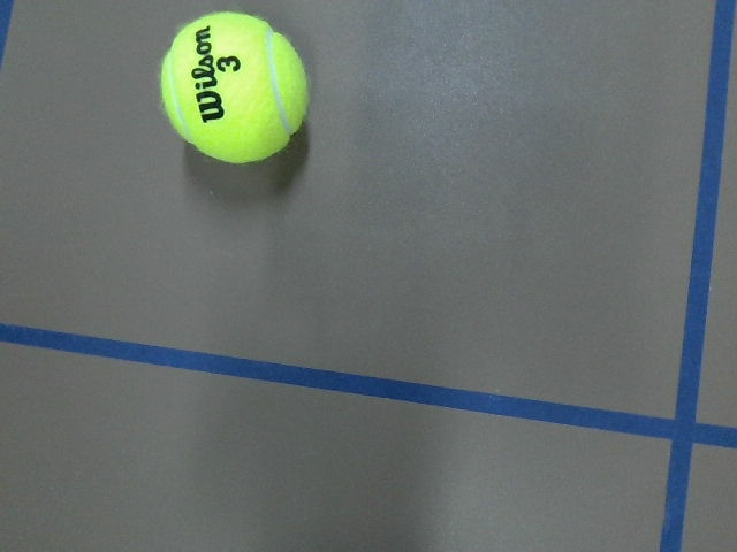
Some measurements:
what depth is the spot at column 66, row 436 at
Approximately 293 mm
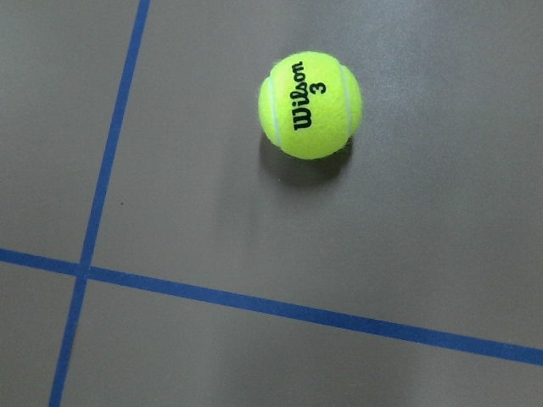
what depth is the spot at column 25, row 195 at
Approximately 323 mm
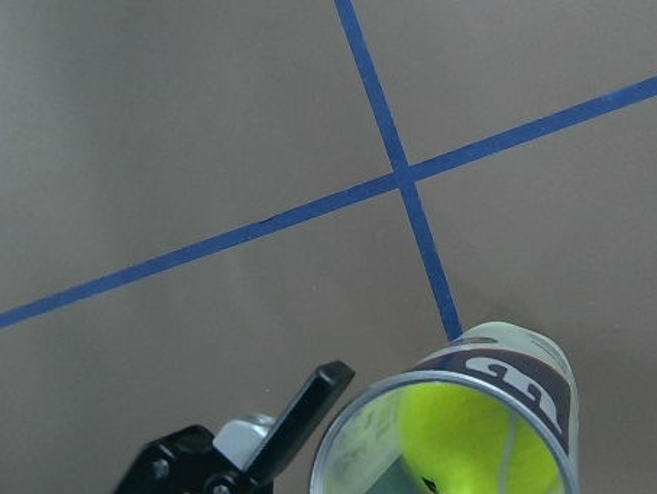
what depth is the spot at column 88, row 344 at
Approximately 474 mm
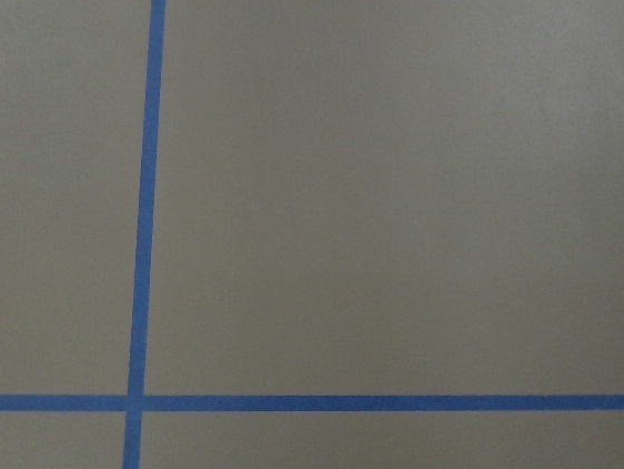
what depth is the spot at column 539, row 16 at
Approximately 404 mm
